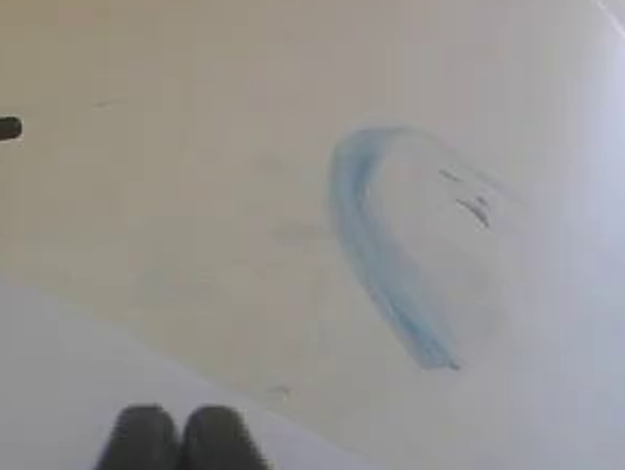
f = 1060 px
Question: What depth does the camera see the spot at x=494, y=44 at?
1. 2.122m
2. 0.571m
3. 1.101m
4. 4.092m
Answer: 2. 0.571m

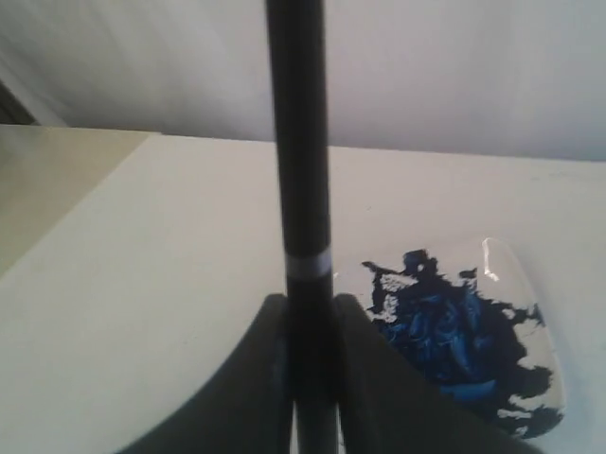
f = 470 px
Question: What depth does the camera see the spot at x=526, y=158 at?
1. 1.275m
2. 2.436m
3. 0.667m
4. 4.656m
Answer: 3. 0.667m

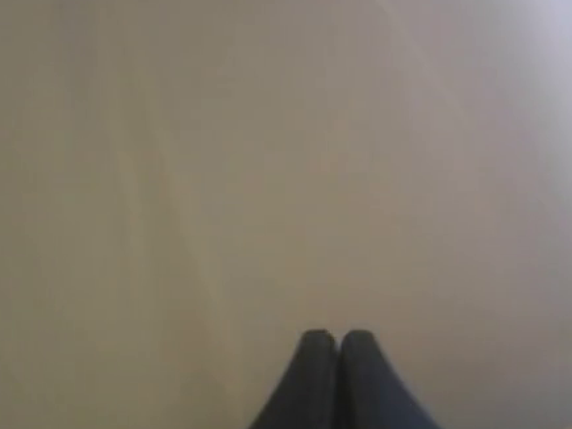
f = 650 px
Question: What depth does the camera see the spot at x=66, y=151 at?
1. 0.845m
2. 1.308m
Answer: 1. 0.845m

